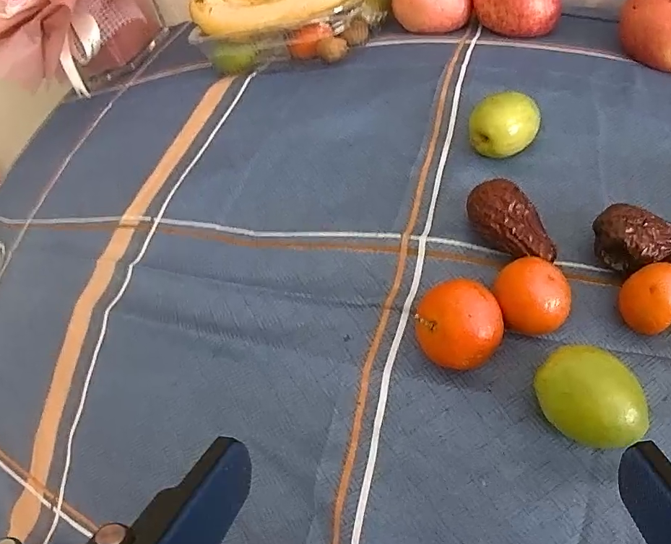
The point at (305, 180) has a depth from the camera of 29cm.
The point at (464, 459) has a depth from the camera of 17cm.
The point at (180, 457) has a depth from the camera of 21cm.
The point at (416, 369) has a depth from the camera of 20cm.
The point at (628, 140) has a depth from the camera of 23cm.
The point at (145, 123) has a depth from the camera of 42cm.
